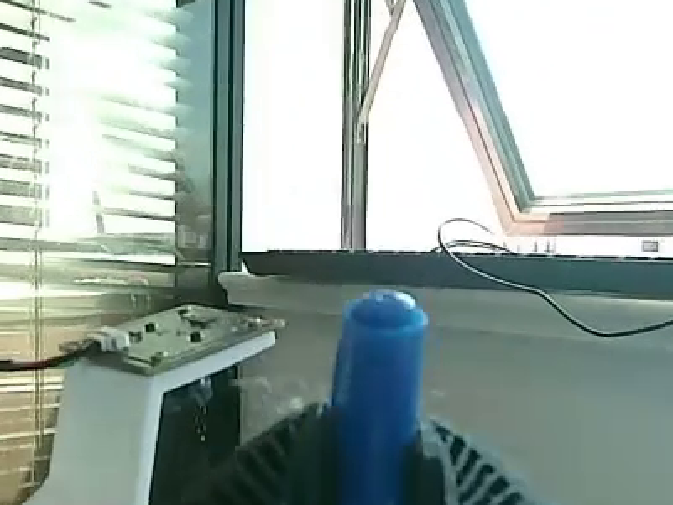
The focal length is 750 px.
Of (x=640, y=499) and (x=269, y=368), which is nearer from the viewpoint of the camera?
(x=640, y=499)

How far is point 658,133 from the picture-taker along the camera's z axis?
870 mm

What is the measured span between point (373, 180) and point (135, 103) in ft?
0.961

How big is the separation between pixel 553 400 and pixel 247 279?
0.327 m

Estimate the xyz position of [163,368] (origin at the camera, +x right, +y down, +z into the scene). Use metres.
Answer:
(-0.039, 0.026, 0.174)

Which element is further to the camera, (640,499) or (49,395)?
(49,395)

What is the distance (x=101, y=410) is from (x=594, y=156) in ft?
2.887

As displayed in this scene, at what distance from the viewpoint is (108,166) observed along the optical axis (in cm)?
73.4

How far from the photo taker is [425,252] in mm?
546

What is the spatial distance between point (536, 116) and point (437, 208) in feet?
0.582

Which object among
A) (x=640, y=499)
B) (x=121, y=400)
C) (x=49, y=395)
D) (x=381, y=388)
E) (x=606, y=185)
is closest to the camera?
(x=381, y=388)

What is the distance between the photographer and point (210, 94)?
0.785 meters

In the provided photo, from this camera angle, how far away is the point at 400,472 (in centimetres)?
12.1

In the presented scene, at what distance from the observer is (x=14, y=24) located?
67.5 cm

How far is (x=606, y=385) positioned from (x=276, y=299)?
32.0cm

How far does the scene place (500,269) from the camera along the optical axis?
0.494m

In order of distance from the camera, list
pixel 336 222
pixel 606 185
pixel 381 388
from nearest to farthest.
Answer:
1. pixel 381 388
2. pixel 336 222
3. pixel 606 185

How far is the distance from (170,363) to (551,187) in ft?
3.051

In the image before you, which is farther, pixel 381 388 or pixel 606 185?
pixel 606 185

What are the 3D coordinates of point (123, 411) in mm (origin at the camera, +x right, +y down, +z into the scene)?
(-47, 36, 174)

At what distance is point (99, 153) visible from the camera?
72.9 centimetres

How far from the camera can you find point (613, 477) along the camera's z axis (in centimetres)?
47.5

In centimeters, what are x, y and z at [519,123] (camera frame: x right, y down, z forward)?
(24.6, -17.4, 100.6)
